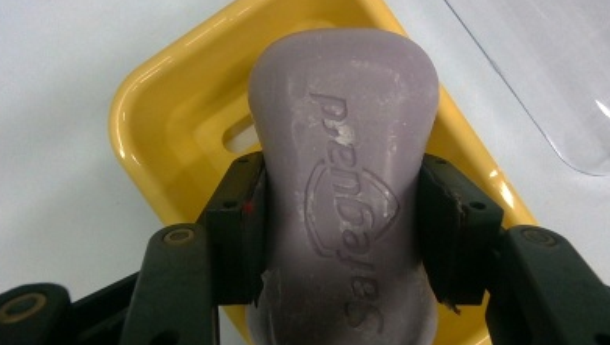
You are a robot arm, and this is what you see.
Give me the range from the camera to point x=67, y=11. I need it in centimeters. 13 cm
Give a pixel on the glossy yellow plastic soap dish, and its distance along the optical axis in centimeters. x=170, y=99, 11 cm
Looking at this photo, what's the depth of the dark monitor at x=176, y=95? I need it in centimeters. no dark monitor in this image
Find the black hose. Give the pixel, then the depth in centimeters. no black hose in view
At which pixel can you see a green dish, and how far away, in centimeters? not in this picture
